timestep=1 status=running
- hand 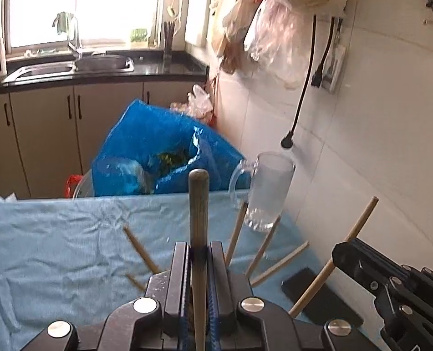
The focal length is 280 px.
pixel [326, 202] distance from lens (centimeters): 67.0
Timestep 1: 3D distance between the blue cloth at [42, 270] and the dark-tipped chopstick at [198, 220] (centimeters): 44.1
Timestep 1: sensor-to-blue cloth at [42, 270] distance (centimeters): 40.2
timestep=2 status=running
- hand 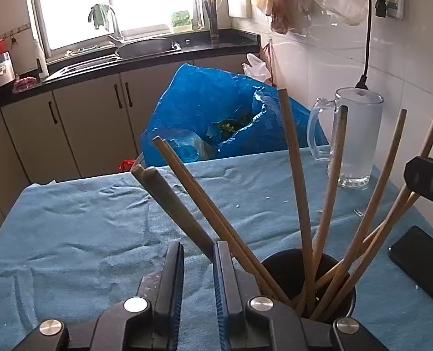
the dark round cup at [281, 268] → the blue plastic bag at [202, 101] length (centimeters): 59.8
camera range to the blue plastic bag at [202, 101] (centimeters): 73.8
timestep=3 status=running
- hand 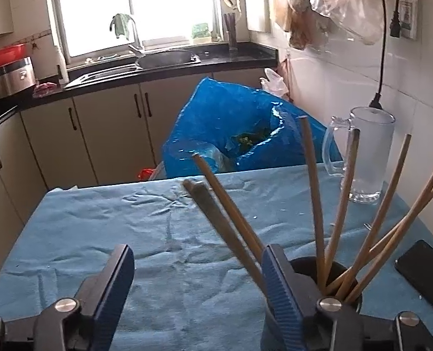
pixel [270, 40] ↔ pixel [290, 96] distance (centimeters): 39.1
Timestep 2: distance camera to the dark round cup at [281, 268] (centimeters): 21.5
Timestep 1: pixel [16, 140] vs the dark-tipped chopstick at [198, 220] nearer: dark-tipped chopstick at [198, 220]
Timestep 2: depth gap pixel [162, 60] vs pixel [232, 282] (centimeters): 116.3
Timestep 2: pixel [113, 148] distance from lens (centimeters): 144.2
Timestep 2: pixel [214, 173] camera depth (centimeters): 49.1
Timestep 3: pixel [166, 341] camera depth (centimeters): 26.2
